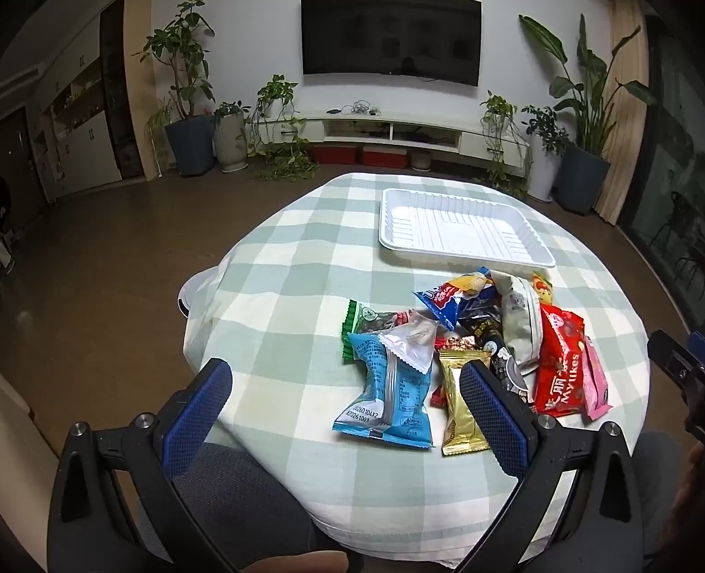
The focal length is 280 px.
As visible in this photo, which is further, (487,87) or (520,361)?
(487,87)

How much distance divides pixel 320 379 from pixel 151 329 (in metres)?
1.027

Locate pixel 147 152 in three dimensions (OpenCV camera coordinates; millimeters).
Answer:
(-2061, -1341, 1950)

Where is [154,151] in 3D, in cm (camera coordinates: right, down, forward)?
(-200.9, -136.8, 200.8)

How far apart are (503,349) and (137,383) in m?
1.071

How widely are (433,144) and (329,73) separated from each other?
3.268 feet

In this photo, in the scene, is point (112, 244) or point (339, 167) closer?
point (112, 244)

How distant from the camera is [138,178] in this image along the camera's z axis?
213.2 cm

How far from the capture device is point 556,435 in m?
0.053

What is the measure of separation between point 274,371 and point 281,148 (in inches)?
78.91

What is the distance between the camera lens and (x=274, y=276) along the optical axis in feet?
1.099

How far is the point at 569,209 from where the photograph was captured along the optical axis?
1.652 metres

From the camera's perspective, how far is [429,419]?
209mm

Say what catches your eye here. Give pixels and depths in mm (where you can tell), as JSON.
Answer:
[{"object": "gold packet", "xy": [459, 403]}, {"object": "blue packet", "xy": [388, 395], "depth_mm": 189}]

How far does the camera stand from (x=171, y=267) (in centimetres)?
116.1

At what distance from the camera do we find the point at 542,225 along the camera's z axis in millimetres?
479

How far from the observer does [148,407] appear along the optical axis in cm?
66.3

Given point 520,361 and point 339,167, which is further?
point 339,167
